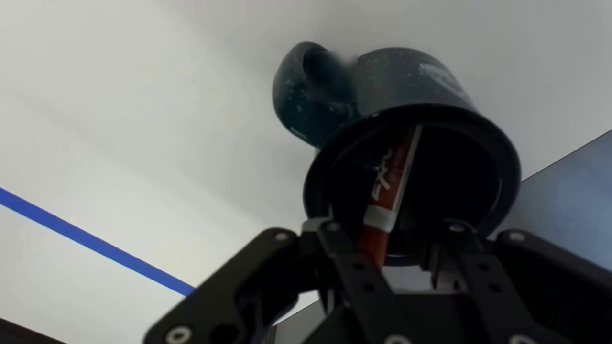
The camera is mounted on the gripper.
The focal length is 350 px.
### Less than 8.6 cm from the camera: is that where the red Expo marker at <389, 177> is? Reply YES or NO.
NO

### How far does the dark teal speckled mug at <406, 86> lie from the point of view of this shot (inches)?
roughly 6.5 in

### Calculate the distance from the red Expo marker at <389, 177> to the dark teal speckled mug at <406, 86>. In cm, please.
roughly 5.4 cm

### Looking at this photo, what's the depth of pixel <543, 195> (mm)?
roughly 290 mm

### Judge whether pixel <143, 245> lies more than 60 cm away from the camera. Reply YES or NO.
NO

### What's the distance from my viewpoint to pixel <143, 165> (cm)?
roughly 29.3 cm

